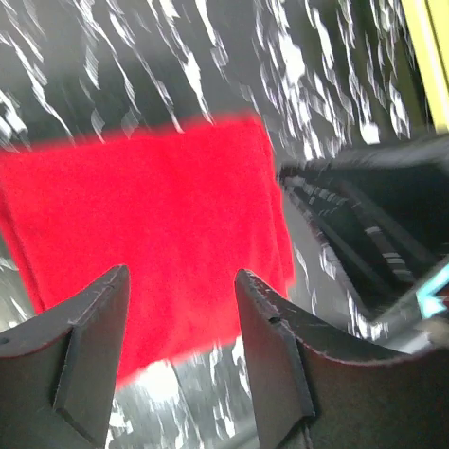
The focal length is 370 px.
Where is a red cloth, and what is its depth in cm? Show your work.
Pixel: (182, 207)
Edge pixels: (20, 273), (285, 225)
Size in pixels = √((285 − 20)² + (273 − 225)²) = 269 px
Actual size ≈ 26.4 cm
Depth = focal length × actual size ÷ size in pixels = 370 × 26.4 ÷ 269 = 36.3 cm
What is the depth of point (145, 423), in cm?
35.4
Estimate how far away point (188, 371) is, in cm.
37.0
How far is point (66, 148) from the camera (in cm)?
30.6
